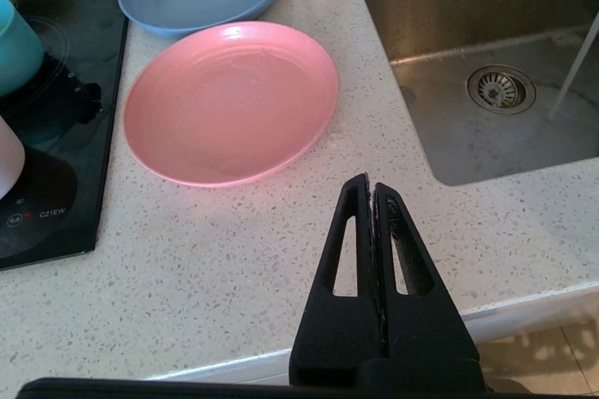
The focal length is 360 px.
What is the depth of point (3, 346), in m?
0.264
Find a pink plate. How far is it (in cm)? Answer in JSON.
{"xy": [229, 102], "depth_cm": 36.3}
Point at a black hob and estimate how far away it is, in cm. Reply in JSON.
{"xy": [43, 183], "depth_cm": 33.0}
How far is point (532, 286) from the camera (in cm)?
25.2
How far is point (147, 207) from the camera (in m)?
0.308
